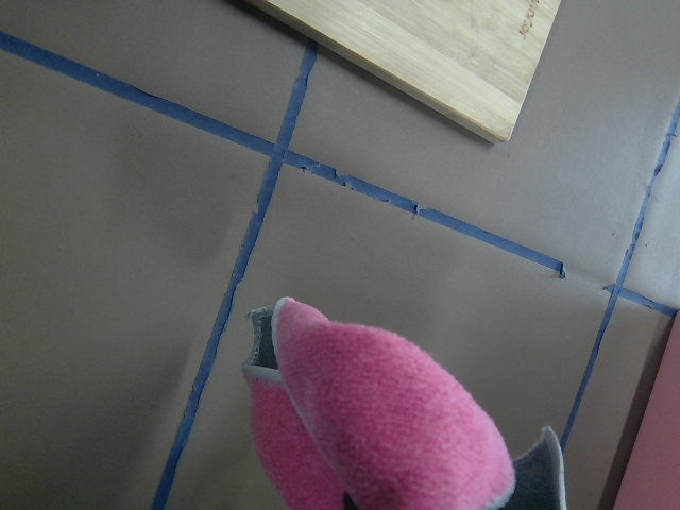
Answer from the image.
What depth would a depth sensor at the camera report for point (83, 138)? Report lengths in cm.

31.6 cm

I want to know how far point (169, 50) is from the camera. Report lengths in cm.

32.8 cm

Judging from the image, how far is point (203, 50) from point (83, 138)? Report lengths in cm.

9.8 cm

